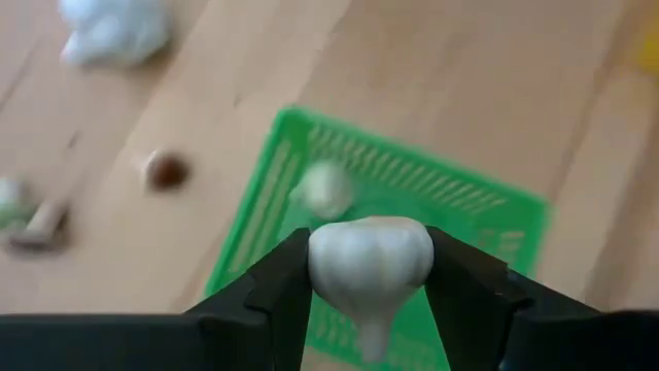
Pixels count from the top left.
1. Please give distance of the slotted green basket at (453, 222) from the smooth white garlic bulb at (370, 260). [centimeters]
Best guess: 15.8 centimeters.
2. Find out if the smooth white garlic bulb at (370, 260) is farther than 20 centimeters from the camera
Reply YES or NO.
NO
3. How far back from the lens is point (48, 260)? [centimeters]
Looks like 22.3 centimeters.
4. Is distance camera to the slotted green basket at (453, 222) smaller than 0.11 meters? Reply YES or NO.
NO
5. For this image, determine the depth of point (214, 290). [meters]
Roughly 0.168 meters.
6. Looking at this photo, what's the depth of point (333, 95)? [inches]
Approximately 9.4 inches.
